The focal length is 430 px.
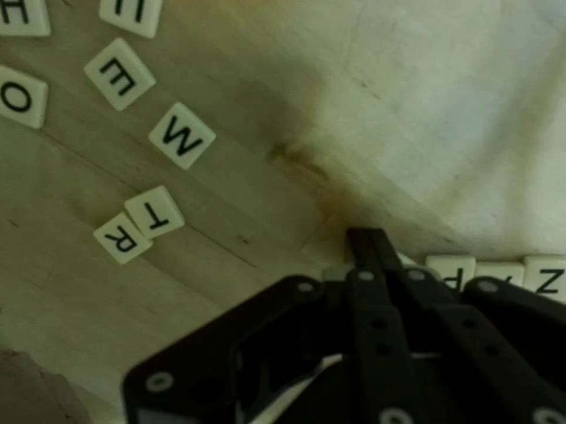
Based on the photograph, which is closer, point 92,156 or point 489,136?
point 489,136

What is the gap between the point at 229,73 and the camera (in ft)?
0.50

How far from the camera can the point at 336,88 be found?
0.495 feet

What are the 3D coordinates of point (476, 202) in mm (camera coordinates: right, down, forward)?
(73, -4, 163)

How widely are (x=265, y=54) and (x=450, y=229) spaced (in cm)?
9.6

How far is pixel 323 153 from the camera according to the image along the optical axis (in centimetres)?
16.2

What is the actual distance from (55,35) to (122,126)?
0.04m

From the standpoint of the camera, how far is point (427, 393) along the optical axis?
8.4 cm

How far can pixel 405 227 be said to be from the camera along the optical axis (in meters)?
0.17

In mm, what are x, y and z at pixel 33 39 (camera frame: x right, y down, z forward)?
(-89, -61, 155)

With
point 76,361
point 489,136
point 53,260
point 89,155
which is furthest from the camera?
point 76,361

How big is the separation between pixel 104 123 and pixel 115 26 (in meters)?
0.04

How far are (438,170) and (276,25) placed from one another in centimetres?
7.7

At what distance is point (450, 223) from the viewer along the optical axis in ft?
0.55

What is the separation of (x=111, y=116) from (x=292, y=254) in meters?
0.09

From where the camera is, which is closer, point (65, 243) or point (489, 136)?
point (489, 136)

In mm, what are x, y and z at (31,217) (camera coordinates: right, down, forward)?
(-109, 2, 188)

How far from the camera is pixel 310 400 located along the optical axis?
84 millimetres

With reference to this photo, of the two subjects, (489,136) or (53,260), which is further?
(53,260)

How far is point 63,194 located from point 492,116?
0.17m

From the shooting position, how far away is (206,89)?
15.6 centimetres

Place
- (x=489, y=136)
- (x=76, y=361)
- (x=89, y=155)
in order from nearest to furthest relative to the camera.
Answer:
(x=489, y=136)
(x=89, y=155)
(x=76, y=361)

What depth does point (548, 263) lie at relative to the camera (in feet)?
0.55
